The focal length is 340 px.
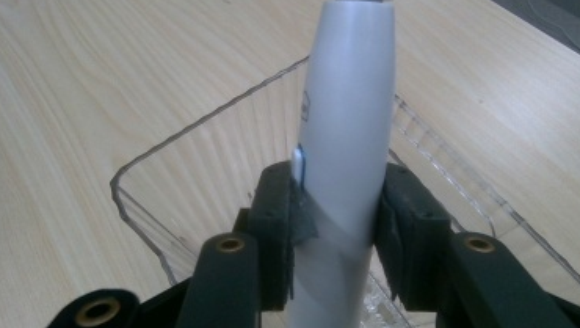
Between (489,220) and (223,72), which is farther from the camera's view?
(223,72)

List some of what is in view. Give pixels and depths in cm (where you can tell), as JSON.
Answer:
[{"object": "white electric toothbrush", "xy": [347, 127], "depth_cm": 8.0}, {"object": "clear plastic box", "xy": [206, 131]}]

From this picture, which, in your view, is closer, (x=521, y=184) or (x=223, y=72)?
(x=521, y=184)

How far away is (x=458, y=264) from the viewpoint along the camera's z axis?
6.3cm

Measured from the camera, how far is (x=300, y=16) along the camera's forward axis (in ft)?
0.979

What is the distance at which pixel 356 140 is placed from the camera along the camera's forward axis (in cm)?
8.1

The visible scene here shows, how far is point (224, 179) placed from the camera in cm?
22.1

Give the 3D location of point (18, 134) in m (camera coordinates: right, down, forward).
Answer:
(-0.185, -0.020, 0.237)

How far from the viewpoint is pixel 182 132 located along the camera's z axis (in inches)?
9.30

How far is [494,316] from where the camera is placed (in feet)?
0.162

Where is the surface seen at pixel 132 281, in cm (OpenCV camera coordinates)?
(-8.7, 6.5, 19.1)

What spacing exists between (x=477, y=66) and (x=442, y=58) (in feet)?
0.093

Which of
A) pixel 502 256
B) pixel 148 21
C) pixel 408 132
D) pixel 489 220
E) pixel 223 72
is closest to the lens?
pixel 502 256

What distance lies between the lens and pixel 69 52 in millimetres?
274

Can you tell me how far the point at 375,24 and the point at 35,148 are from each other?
0.807 feet

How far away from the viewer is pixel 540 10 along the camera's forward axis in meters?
1.334

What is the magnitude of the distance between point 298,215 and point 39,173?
212mm

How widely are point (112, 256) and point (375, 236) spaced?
0.546 feet
